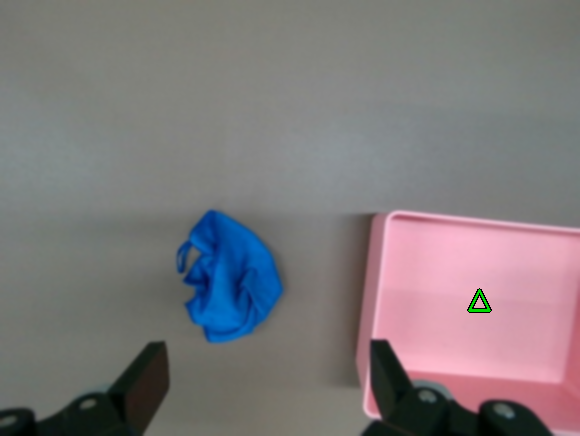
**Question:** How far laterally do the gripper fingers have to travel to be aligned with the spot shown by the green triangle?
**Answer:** Right: 0.280 m.

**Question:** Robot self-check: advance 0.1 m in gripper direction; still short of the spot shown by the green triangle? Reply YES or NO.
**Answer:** YES.

